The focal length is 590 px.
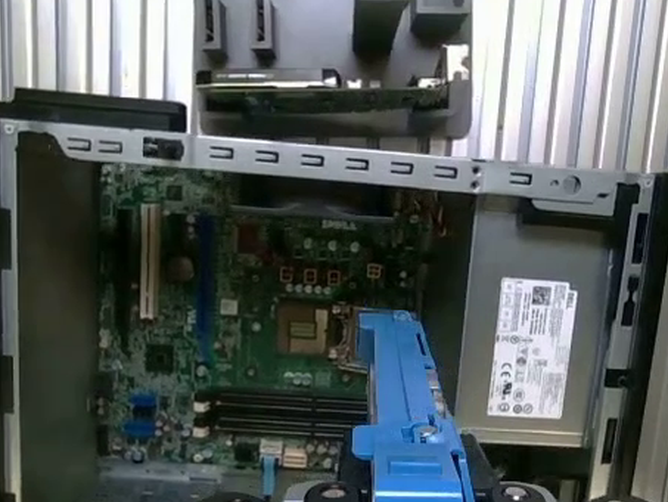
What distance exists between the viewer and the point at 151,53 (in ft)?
1.493

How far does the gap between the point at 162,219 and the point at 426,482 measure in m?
0.367

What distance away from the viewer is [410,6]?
43.6 cm

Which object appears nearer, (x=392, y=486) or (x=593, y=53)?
(x=392, y=486)

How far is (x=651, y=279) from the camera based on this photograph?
0.294 m

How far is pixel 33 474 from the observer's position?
0.335 metres

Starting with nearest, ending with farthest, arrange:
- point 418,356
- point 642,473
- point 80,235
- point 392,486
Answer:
point 392,486 → point 418,356 → point 80,235 → point 642,473

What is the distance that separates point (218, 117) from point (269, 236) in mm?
93

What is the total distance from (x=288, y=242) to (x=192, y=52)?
15.9cm

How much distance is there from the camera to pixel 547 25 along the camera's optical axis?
1.470 ft

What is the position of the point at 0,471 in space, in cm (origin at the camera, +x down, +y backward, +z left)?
(11.7, -30.9, 17.7)

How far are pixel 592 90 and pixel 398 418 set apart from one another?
0.387 meters

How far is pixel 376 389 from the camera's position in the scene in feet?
0.611

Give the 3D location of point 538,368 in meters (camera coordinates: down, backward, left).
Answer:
(0.065, -0.312, -0.113)

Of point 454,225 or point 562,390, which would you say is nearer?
point 562,390

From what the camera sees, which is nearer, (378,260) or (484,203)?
(484,203)

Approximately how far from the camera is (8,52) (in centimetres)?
45.7

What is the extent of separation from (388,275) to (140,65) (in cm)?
24.5

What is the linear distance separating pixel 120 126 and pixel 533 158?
0.305m

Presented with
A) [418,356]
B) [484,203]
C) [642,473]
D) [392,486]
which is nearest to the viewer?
[392,486]

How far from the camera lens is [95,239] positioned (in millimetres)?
446

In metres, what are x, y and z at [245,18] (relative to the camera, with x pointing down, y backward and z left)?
(-0.169, -0.441, 0.064)

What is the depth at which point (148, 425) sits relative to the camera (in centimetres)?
46.2
